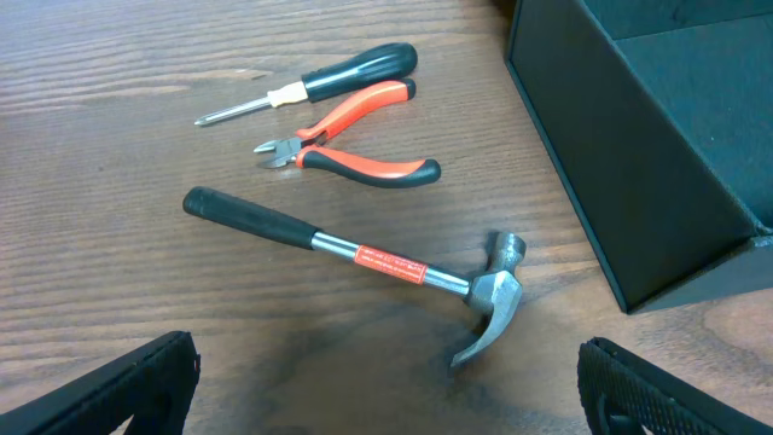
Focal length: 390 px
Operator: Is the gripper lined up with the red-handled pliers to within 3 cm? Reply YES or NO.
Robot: NO
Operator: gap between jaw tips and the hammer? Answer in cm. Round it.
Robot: 9 cm
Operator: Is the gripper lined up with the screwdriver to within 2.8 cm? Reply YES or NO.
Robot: NO
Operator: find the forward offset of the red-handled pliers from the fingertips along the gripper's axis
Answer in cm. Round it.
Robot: 15 cm
